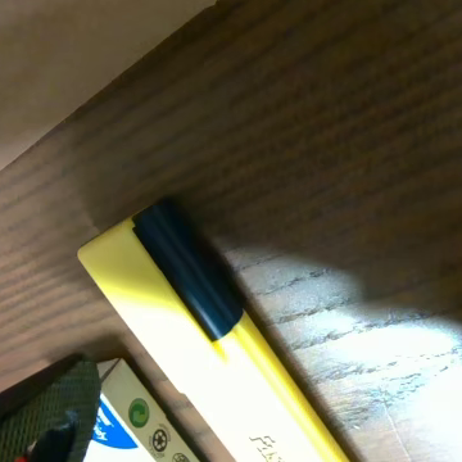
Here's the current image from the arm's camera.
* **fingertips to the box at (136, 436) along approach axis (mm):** 7
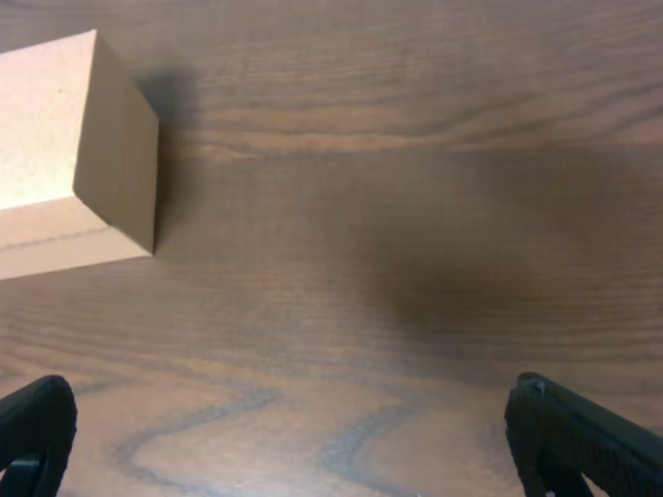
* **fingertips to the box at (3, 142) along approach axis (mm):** 206
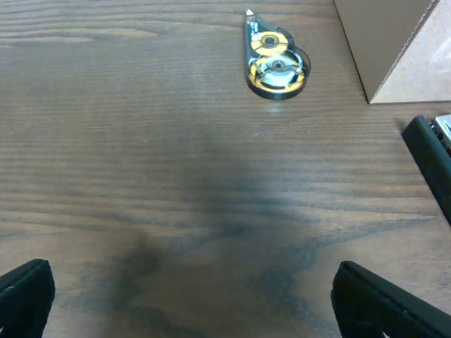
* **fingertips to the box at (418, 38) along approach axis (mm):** 111
